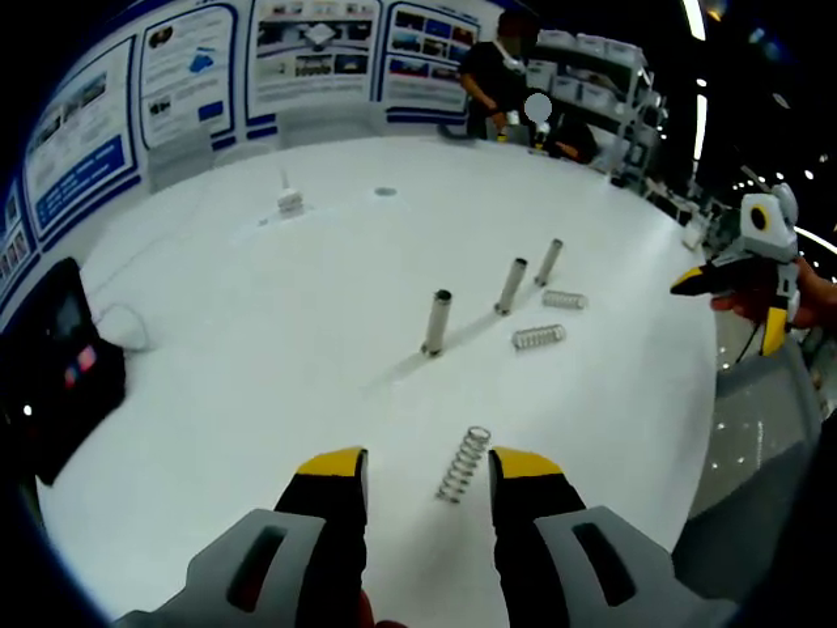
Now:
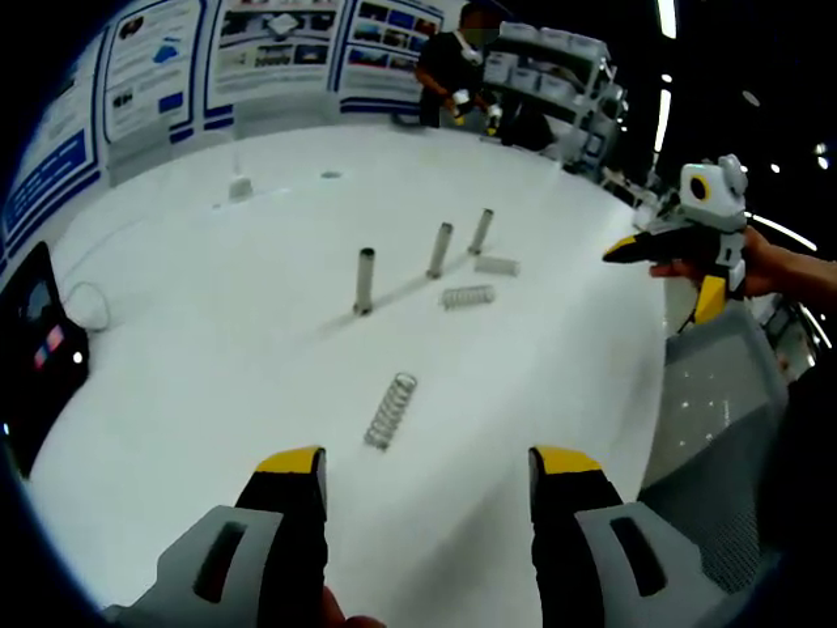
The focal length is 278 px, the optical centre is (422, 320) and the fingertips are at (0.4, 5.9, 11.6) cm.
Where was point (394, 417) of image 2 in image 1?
[466, 471]
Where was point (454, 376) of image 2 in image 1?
[525, 426]
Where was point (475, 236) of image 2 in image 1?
[542, 266]
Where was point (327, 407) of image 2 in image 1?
[397, 459]
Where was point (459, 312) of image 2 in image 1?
[530, 354]
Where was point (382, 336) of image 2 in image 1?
[453, 382]
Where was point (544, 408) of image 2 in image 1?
[608, 452]
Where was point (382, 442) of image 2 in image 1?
[454, 498]
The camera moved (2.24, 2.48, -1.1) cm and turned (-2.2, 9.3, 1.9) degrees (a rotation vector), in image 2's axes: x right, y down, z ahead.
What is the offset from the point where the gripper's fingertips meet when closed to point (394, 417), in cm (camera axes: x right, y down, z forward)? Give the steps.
Match in image 1: (466, 471)
Lens distortion: too large to triangulate
Estimated depth ~ 16.7 cm
Right of the camera ~ -1.8 cm
Down from the camera ~ 6.1 cm
From the fingertips = (right, down, depth) - fingertips = (-1.8, 6.1, 16.7) - (0.4, 5.9, 11.6) = (-2.2, 0.2, 5.1) cm
If I closed now, would that point be between the fingertips? no
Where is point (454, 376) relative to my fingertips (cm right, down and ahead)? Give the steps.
Match in image 1: (525, 426)
Lens distortion: too large to triangulate
Estimated depth ~ 19.9 cm
Right of the camera = (x - centre x) * depth / focal length = (454 - 422) * 19.9 / 278 = 2.3 cm
Down from the camera = (y - centre y) * depth / focal length = (376 - 320) * 19.9 / 278 = 4.0 cm
From the fingertips = (right, down, depth) - fingertips = (2.3, 4.0, 19.9) - (0.4, 5.9, 11.6) = (1.9, -1.9, 8.3) cm
If I closed now, would that point be between the fingertips? no
